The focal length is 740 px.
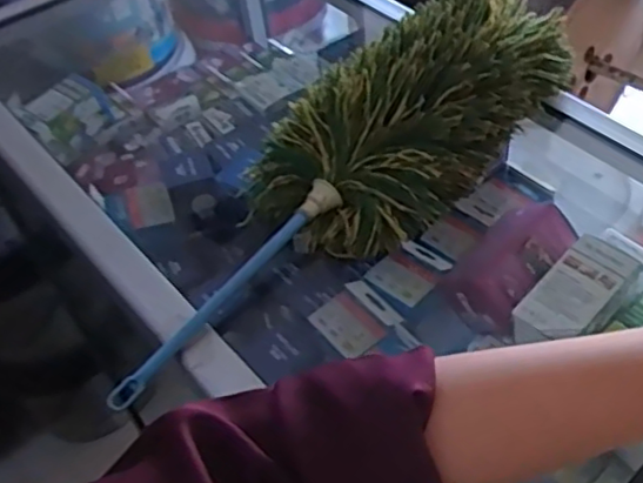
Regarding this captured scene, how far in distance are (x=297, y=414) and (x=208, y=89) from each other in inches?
27.68

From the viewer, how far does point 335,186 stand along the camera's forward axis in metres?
0.530

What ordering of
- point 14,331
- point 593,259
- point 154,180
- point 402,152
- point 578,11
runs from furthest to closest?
point 14,331 > point 578,11 > point 154,180 > point 593,259 > point 402,152

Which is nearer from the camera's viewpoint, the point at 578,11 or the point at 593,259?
the point at 593,259

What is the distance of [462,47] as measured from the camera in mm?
550

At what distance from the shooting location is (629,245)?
64.4 cm

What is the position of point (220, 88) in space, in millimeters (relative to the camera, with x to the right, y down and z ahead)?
(-127, -196, 962)

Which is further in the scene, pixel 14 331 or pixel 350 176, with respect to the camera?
pixel 14 331

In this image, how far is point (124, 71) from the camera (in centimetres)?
122.1

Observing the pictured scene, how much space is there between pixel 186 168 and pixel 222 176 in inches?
1.52

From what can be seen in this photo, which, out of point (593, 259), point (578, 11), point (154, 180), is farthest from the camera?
point (578, 11)

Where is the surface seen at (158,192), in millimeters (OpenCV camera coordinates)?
(-165, -51, 781)

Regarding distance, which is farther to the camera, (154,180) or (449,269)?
(154,180)

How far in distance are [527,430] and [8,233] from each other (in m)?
1.149

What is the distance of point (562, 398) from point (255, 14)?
0.831 meters

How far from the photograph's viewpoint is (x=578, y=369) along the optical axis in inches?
10.90

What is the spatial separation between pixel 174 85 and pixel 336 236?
0.507 m

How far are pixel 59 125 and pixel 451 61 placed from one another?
0.496m

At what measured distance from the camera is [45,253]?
51.64 inches

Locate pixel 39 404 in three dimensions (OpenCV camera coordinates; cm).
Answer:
(-55.5, 32.4, 155.7)

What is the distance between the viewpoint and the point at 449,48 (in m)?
0.548

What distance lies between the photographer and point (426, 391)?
290mm

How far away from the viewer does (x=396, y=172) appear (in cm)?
52.4
